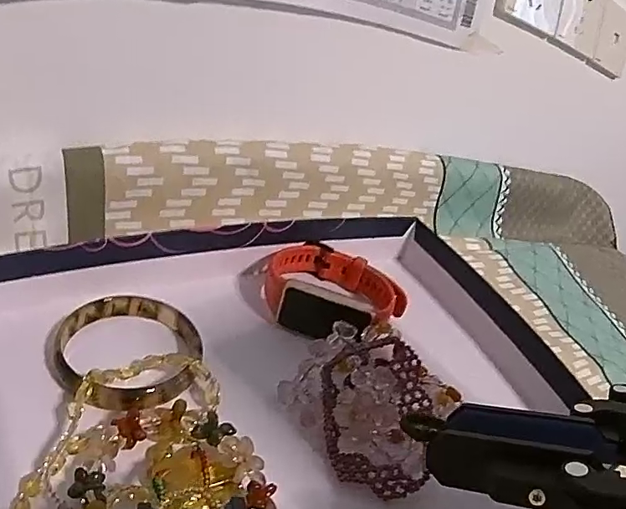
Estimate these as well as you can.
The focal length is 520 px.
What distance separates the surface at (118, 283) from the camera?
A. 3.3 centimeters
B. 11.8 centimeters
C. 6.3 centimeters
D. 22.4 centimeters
D
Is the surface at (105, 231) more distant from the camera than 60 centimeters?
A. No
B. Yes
A
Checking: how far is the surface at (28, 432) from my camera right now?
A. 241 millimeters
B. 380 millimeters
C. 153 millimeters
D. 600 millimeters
C
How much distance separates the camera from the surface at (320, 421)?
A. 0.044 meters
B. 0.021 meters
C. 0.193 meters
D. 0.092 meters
C
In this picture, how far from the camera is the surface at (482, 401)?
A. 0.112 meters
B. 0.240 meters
B
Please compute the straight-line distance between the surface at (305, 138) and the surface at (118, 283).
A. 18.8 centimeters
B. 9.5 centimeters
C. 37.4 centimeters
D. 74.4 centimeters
A
